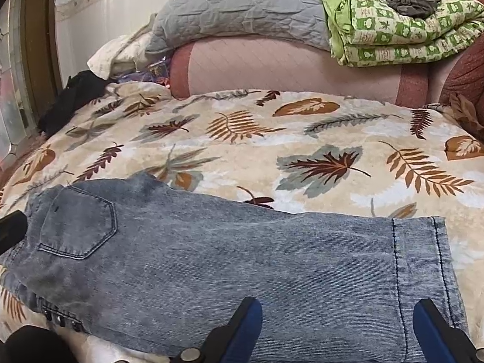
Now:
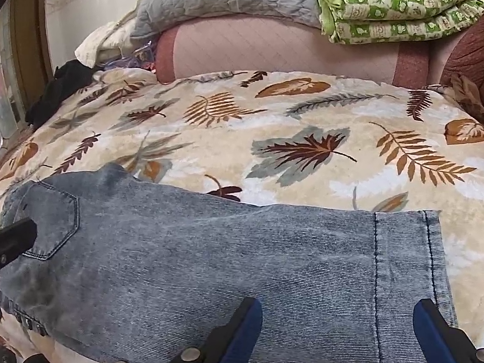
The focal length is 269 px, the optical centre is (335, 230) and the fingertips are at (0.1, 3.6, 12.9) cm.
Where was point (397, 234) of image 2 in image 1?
[411, 236]
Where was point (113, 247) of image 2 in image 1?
[157, 248]
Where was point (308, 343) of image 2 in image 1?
[346, 323]
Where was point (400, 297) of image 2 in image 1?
[417, 286]
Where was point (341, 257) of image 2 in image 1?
[368, 254]
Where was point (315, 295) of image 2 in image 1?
[349, 284]
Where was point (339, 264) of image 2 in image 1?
[367, 259]
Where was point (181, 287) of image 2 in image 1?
[231, 280]
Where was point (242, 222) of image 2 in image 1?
[282, 226]
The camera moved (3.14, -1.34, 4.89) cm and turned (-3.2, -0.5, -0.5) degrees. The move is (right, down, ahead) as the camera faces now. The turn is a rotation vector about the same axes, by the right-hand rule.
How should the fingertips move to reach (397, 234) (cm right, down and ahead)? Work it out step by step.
Same point in image 1: (411, 236)
Lens distortion: too large to triangulate
Estimated depth ≈ 24.9 cm
Right of the camera ≈ 5.9 cm
Down from the camera ≈ 0.4 cm
Offset = (right, down, depth) − fingertips = (5.9, 0.4, 24.9) − (0.1, 3.6, 12.9) = (5.8, -3.2, 12.0) cm
Would the fingertips close on that exact spot? no
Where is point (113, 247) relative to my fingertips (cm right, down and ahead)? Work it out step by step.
Same point in image 1: (157, 248)
Lens distortion: too large to triangulate
Estimated depth ≈ 20.2 cm
Right of the camera ≈ -22.4 cm
Down from the camera ≈ 1.8 cm
Offset = (right, down, depth) − fingertips = (-22.4, 1.8, 20.2) − (0.1, 3.6, 12.9) = (-22.5, -1.8, 7.3) cm
Would the fingertips close on that exact spot? no
